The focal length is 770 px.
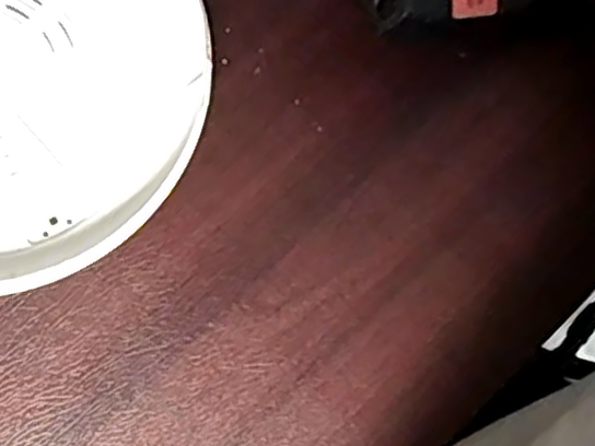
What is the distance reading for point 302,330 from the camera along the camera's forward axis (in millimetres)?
349

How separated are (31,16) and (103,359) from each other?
0.514ft

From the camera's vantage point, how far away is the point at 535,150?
39.8 cm

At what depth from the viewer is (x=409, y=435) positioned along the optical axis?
356mm

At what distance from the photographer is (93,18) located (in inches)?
13.17

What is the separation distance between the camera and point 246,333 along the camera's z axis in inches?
13.52

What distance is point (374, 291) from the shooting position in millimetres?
361

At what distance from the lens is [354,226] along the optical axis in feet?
1.197

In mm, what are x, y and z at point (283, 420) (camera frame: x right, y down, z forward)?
(-7, 85, 339)

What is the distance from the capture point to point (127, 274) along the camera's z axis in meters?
0.336

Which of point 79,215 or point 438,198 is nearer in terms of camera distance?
point 79,215

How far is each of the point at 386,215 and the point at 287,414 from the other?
0.330 ft

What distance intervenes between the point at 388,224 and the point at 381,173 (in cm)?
2.4

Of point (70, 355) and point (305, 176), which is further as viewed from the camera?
point (305, 176)

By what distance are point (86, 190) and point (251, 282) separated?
84mm

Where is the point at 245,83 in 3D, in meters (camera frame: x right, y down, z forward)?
(-0.025, -0.066, 0.368)

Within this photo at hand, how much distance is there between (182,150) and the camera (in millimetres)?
324

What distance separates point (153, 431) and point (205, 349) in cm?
4.1

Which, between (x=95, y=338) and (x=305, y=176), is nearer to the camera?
(x=95, y=338)

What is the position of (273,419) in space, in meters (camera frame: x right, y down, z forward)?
(-0.011, 0.084, 0.338)
